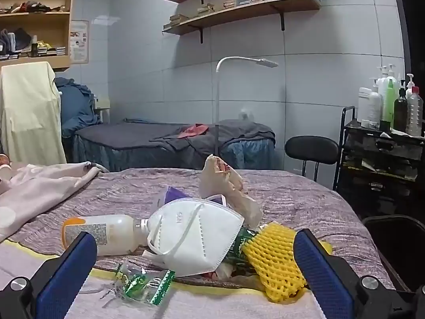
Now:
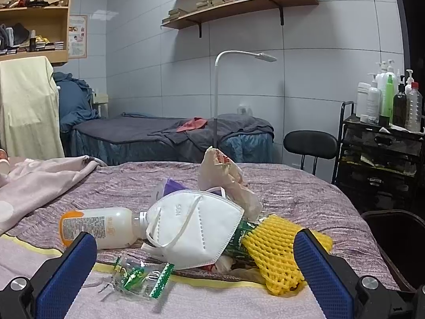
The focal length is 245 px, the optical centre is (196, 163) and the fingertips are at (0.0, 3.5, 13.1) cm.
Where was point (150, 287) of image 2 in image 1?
[151, 293]
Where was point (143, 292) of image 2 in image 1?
[144, 299]
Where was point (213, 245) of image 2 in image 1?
[214, 252]
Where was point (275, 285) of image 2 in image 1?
[274, 292]
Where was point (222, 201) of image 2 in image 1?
[222, 209]
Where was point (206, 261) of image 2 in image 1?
[207, 268]
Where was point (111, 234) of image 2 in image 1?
[112, 241]
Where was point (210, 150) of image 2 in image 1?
[211, 158]
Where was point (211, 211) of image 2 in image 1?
[212, 218]
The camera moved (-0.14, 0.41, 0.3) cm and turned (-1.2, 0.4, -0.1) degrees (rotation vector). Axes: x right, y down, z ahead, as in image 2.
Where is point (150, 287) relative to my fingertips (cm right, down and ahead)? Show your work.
Match in image 1: (151, 293)
Lens distortion: too large to triangulate
Depth by eye: about 23.4 cm
Right of the camera: about -5.0 cm
Down from the camera: about 13.2 cm
From the fingertips = (right, down, depth) - fingertips = (-5.0, 13.2, 23.4) - (0.0, 3.5, 13.1) = (-5.0, 9.7, 10.3) cm
Would closing now pinch that exact spot? no
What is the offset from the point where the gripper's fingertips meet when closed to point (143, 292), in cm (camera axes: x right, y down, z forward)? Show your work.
Match in image 1: (144, 299)
Lens distortion: too large to triangulate
Depth by eye: about 23.3 cm
Right of the camera: about -5.7 cm
Down from the camera: about 13.9 cm
From the fingertips = (right, down, depth) - fingertips = (-5.7, 13.9, 23.3) - (0.0, 3.5, 13.1) = (-5.7, 10.4, 10.2) cm
Would closing now pinch that exact spot? no
